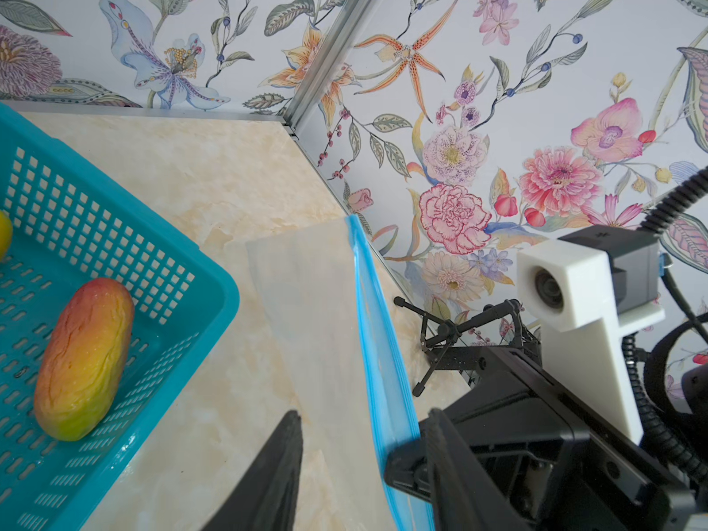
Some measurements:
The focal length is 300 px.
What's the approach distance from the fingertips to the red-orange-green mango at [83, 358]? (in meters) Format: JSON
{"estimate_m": 0.109}
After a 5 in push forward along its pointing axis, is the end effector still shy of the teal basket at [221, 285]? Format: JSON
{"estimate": true}
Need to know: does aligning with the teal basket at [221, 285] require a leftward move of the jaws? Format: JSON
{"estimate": true}
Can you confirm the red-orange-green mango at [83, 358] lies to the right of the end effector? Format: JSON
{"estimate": false}
